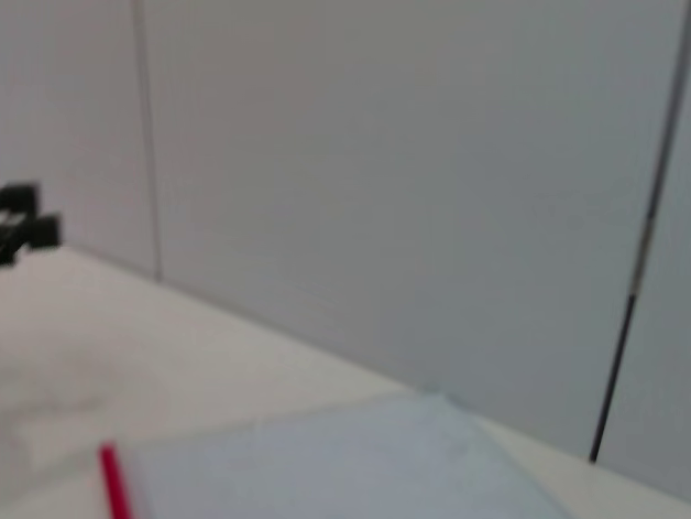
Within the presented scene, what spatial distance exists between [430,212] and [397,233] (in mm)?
31

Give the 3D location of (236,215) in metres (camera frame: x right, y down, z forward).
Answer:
(-0.089, -0.036, 0.540)

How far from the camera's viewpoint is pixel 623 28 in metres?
0.327

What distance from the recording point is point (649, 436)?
38.4 cm

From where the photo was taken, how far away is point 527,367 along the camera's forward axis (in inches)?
16.57

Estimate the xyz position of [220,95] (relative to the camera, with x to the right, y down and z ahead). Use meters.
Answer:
(-0.095, -0.125, 0.511)

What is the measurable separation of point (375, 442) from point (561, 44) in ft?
0.843

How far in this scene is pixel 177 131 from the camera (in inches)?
21.71

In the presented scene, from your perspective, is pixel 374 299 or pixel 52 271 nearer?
pixel 374 299

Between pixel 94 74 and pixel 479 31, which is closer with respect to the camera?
pixel 479 31

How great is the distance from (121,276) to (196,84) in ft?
0.691

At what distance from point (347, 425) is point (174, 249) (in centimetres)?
25.4

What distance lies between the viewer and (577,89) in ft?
1.147

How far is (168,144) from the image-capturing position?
563 mm

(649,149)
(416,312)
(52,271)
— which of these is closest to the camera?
(649,149)

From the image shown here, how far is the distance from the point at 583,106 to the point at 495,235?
0.301 ft

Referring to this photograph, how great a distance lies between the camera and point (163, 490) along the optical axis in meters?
0.373

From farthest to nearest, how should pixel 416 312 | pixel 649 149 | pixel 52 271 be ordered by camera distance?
pixel 52 271 → pixel 416 312 → pixel 649 149

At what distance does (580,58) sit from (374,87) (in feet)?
0.430

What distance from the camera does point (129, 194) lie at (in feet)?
2.023

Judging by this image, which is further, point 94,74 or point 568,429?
point 94,74

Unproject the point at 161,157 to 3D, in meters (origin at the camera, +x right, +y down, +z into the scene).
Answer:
(-0.157, -0.088, 0.574)

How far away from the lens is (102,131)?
2.005 ft
